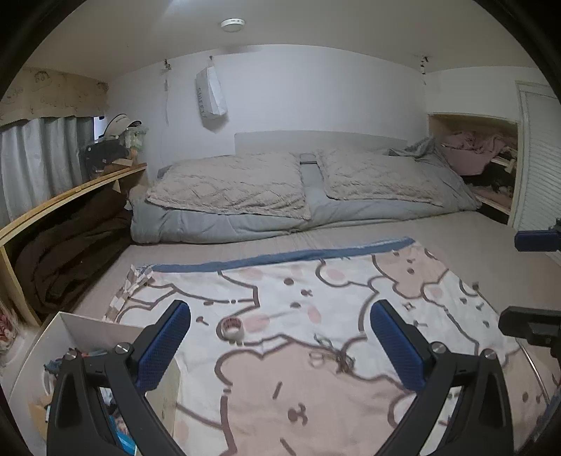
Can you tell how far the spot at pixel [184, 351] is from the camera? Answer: about 35.5 cm
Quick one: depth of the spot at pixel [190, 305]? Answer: about 47.9 cm
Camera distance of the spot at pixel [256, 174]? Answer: about 93.9 cm
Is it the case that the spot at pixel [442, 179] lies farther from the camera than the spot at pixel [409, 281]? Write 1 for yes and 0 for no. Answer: 1
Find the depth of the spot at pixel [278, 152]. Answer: about 110.2 cm
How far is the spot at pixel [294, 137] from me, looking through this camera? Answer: about 112.8 cm
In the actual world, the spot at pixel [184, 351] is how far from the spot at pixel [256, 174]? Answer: about 78.3 cm
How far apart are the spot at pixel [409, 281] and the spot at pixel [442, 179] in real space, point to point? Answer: about 94.1 cm
